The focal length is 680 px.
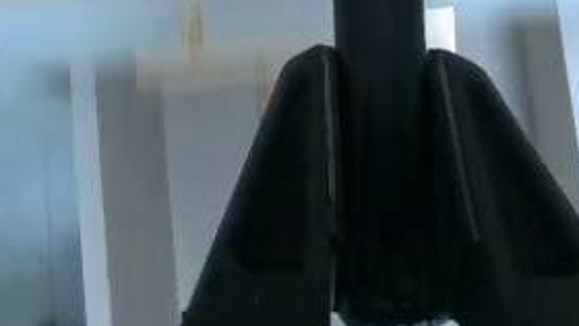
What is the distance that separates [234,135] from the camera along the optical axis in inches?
23.62

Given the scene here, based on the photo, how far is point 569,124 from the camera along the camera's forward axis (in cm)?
45.0

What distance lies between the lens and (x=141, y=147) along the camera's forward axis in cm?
55.4

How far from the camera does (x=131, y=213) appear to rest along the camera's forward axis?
0.528 meters

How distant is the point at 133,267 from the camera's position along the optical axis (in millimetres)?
521

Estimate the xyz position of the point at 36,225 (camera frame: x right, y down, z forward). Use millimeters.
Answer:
(-385, 93, 1074)

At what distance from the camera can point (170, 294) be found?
0.596m

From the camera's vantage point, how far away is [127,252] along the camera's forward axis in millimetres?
514

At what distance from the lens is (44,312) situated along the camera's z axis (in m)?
1.078

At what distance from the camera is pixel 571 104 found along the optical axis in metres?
0.441
